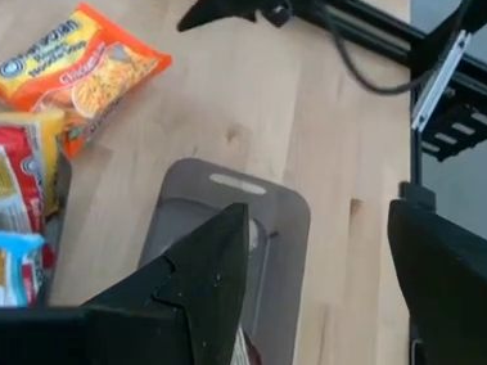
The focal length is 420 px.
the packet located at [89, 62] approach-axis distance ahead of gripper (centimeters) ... 31.9
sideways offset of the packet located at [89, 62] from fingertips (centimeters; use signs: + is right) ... -19.9
